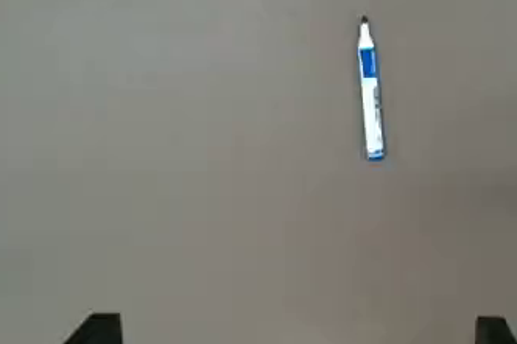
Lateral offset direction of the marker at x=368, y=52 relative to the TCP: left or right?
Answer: To bring the tool in line with the marker at x=368, y=52, nudge it right.
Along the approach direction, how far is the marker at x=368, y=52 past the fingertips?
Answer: The forward offset of the marker at x=368, y=52 from the gripper's fingertips along the tool axis is 42.7 centimeters.
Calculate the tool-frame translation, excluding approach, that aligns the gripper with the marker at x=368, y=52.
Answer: The alignment correction needed for the marker at x=368, y=52 in the gripper's own frame is 3.3 centimeters to the right and 7.1 centimeters up.
